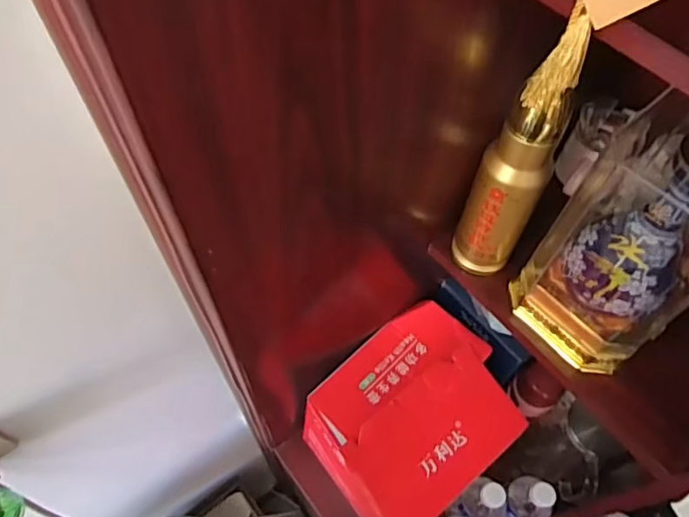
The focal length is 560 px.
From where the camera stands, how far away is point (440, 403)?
2.601ft

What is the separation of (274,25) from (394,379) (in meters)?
0.619

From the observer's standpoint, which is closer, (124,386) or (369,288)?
(124,386)

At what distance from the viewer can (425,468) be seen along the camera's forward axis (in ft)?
2.504

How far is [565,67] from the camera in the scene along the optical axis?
1.330 feet

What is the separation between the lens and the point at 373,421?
2.536 feet

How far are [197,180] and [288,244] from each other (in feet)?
0.467

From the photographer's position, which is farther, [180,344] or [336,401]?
[336,401]

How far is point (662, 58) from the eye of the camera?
36.8 centimetres

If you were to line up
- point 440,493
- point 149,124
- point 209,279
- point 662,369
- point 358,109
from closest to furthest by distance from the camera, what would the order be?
point 149,124
point 358,109
point 209,279
point 662,369
point 440,493

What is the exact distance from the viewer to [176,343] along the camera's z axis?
2.183ft

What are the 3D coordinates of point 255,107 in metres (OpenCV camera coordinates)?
(-0.055, -0.093, 0.338)

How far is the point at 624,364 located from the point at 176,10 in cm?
63.2

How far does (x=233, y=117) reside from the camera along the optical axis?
1.092ft

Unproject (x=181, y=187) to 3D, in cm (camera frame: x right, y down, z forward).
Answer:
(-10.5, -4.6, 35.0)

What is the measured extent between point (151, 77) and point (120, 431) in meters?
0.582

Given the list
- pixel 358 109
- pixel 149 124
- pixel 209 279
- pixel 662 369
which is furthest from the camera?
pixel 662 369

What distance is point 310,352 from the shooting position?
81.7cm

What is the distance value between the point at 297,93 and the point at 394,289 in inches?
21.35

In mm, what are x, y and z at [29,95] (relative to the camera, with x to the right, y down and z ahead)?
(-210, -108, 354)

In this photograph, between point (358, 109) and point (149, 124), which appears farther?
point (358, 109)

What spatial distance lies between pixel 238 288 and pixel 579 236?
0.371 m

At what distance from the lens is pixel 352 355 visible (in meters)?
0.848
